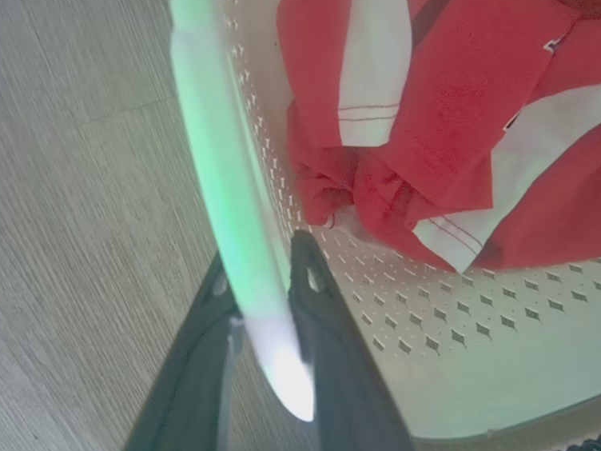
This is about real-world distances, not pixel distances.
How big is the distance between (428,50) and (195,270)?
0.199 metres

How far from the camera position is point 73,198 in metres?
0.238

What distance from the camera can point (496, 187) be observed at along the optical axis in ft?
0.577

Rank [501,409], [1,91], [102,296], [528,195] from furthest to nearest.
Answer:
[102,296] > [1,91] > [528,195] > [501,409]

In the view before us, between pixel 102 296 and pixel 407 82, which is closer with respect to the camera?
pixel 407 82

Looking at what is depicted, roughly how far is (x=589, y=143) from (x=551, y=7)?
0.065m

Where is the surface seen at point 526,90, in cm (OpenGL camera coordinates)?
(8.7, 5.2, -15.0)

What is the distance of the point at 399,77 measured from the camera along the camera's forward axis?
0.514 feet

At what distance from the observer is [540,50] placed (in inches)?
5.70

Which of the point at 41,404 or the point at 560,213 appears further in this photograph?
the point at 41,404

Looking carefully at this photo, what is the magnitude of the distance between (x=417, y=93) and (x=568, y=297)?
0.115 metres

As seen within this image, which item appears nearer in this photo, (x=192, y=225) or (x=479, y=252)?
(x=479, y=252)

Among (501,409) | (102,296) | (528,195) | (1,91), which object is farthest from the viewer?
(102,296)

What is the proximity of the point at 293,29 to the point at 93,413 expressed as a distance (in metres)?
0.316

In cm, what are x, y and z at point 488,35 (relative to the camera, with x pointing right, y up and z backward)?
(7.3, 7.4, -14.9)

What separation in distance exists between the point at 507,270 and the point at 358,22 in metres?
0.137

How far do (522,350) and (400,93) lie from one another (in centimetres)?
11.7

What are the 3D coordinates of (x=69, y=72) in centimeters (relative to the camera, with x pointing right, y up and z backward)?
(-13.2, 8.7, -20.9)

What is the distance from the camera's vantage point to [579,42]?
0.141 meters

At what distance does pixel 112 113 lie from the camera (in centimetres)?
22.2

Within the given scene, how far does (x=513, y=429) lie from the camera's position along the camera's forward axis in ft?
0.461

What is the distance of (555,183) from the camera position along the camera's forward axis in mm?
181

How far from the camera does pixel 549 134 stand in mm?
160
